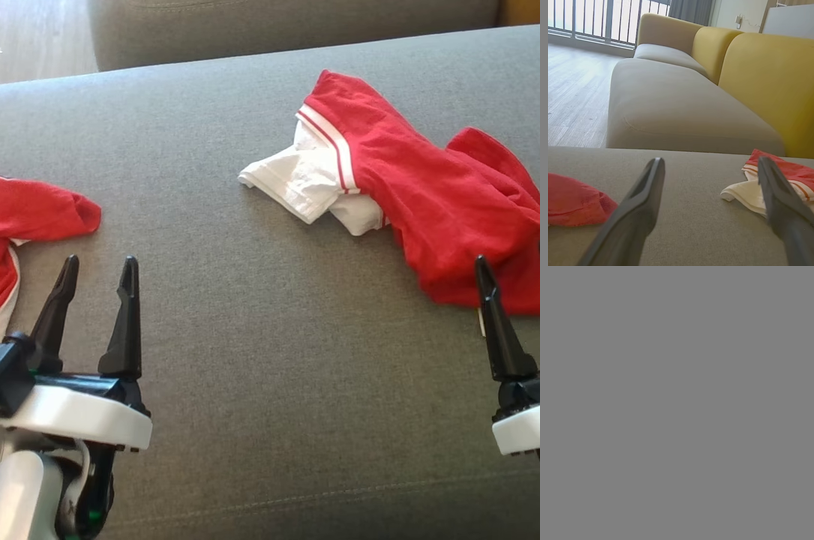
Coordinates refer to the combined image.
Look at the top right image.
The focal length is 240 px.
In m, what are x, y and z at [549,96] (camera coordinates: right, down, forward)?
(-0.817, -0.230, 1.548)

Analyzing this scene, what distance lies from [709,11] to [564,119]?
2489 millimetres

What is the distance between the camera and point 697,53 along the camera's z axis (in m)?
2.146

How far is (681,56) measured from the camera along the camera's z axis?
199.7cm

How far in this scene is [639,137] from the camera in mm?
651

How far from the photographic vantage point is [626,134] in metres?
0.656

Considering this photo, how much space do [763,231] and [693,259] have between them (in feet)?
0.347

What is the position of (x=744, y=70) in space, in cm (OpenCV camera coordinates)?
(33.3, -32.8, 120.6)

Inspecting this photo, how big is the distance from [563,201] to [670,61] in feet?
5.181

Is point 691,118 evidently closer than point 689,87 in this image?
Yes

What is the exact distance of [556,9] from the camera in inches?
116.60

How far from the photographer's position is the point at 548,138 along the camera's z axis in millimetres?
1118

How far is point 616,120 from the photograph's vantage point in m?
0.713

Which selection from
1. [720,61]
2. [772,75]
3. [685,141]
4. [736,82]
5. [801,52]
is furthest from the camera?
[720,61]

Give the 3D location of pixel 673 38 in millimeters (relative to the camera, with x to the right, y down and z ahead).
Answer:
(-81, -975, 2437)

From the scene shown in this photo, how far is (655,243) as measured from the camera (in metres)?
0.265

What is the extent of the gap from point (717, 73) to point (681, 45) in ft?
3.150

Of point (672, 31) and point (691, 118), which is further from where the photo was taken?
point (672, 31)

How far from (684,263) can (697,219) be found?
65 mm

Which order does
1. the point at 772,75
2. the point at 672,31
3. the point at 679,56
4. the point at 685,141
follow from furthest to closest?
the point at 672,31 > the point at 679,56 > the point at 772,75 > the point at 685,141

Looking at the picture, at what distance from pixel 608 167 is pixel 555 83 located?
162.2 centimetres

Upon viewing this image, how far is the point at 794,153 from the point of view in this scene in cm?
77.2

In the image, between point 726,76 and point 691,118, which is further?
point 726,76
